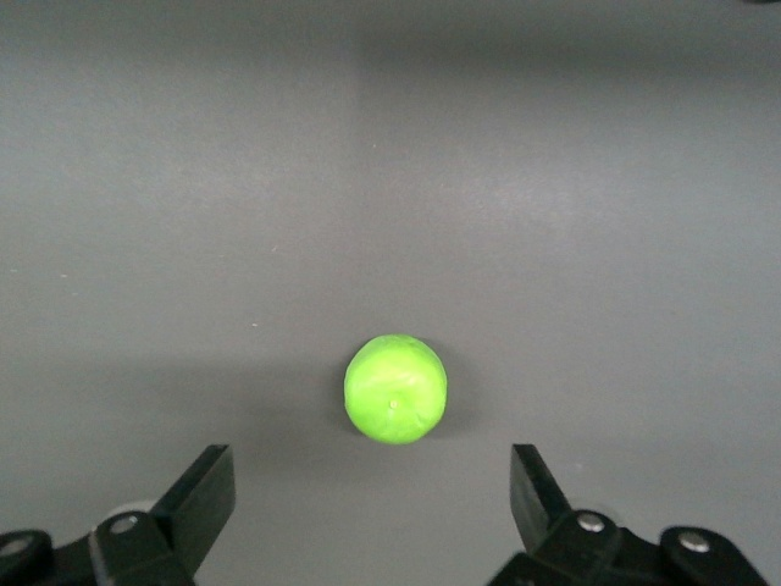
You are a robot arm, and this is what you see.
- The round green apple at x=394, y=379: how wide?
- 0.072 meters
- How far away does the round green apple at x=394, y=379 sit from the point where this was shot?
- 0.320 meters
